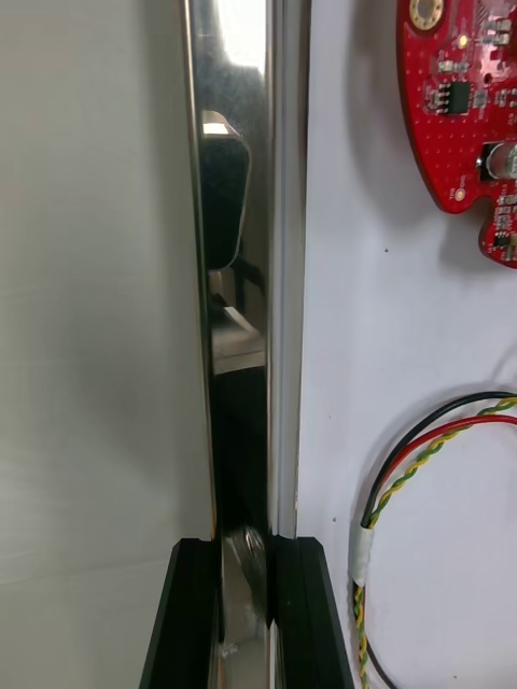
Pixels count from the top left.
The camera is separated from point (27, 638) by 13.9 cm.
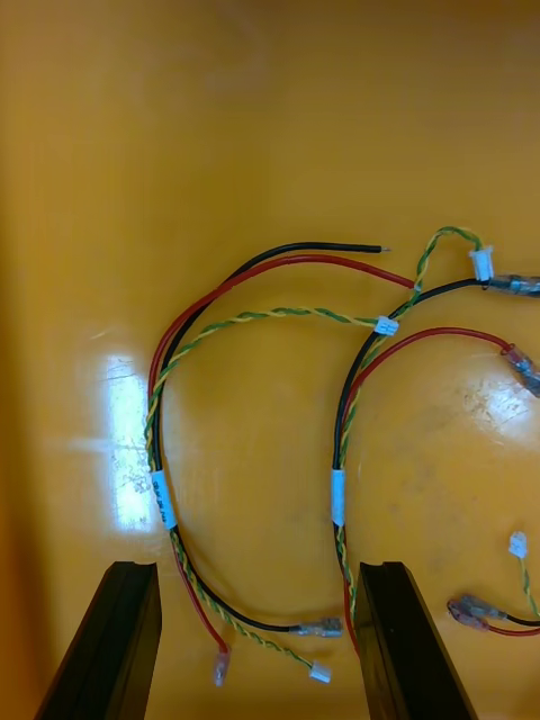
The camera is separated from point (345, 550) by 16.0 cm.
